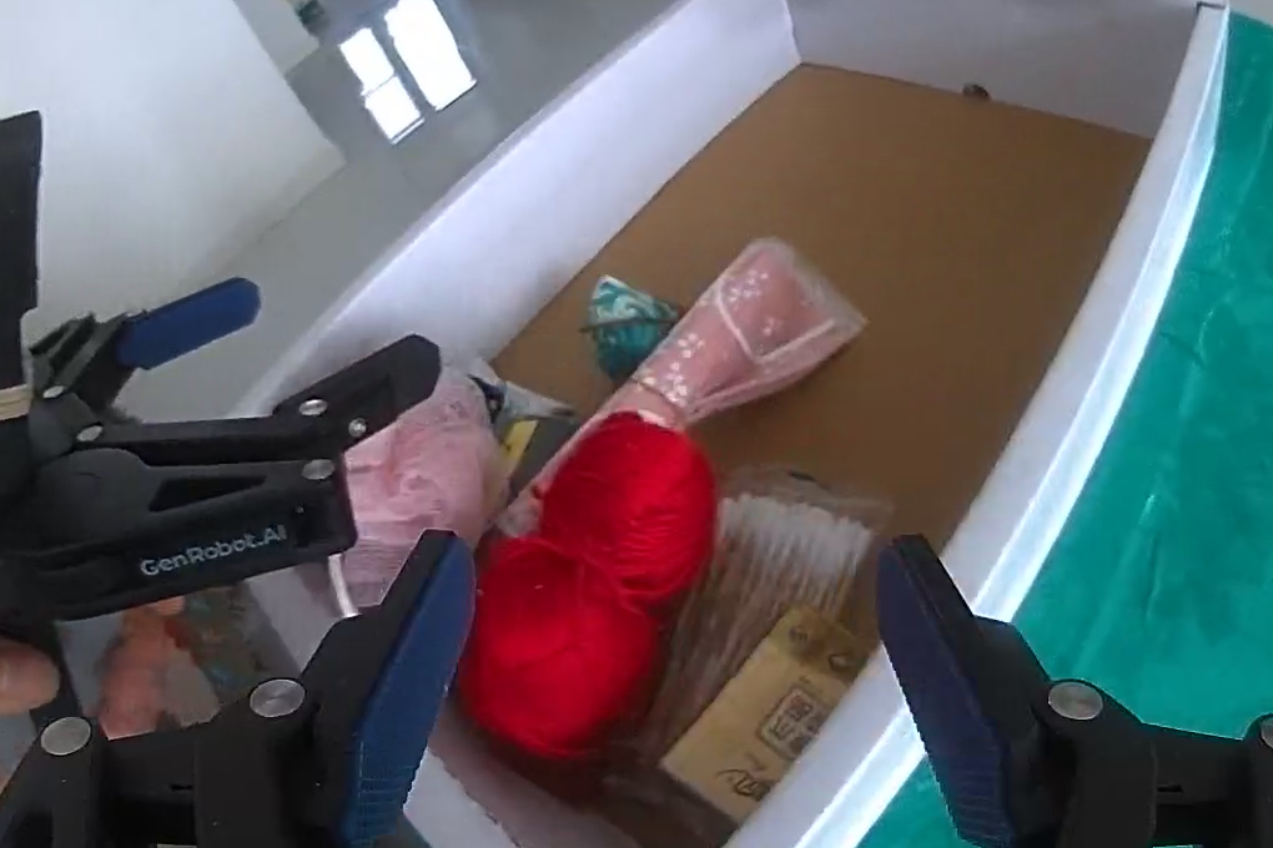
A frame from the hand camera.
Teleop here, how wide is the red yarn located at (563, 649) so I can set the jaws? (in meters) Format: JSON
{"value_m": 0.062}
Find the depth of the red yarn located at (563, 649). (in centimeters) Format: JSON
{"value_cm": 22.8}
